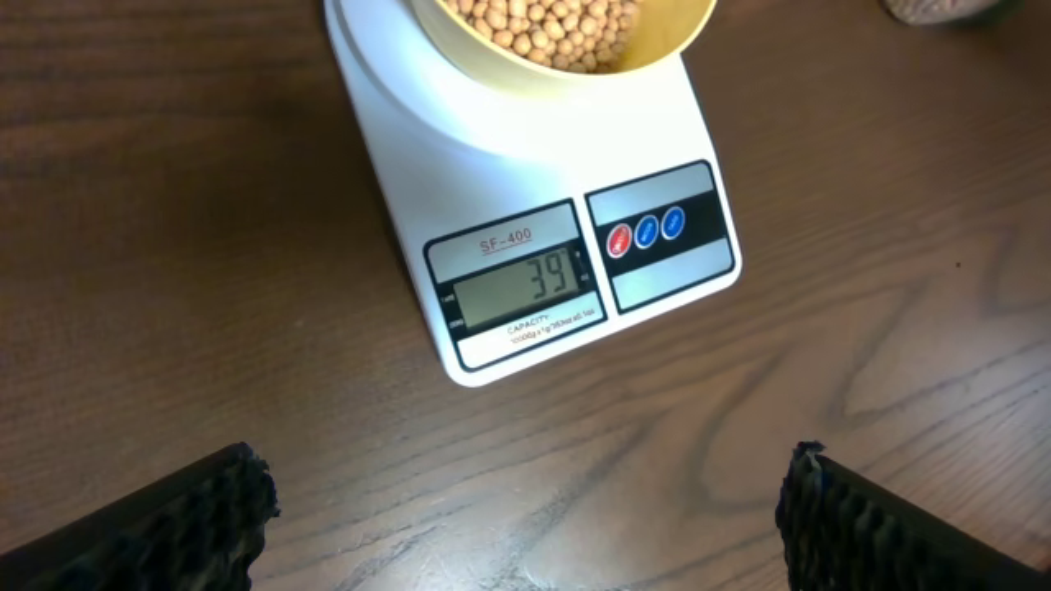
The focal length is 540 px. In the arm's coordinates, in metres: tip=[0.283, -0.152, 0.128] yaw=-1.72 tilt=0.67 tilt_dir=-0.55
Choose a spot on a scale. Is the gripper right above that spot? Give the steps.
Scale: pixel (542, 247)
Going straight down, the gripper lands at: (432, 421)
Offset right in the image: about 0.041 m
Offset up in the image: about 0.073 m
Image right, in the arm's axes = (cos(yaw), sin(yaw)) = (cos(-1.72), sin(-1.72)) = (-0.149, -0.989)
Image up, in the arm's axes = (-sin(yaw), cos(yaw)) = (0.989, -0.149)
Move = offset right * image right + offset up * image up = 0.041 * (-0.149, -0.989) + 0.073 * (0.989, -0.149) = (0.066, -0.051) m
Target = tip + move = (0.283, -0.152) + (0.066, -0.051) = (0.349, -0.203) m
Distance to move = sqrt(0.066^2 + (-0.051)^2) = 0.083 m
Lined up (within 0.02 m)? 0.083 >= 0.02, so no
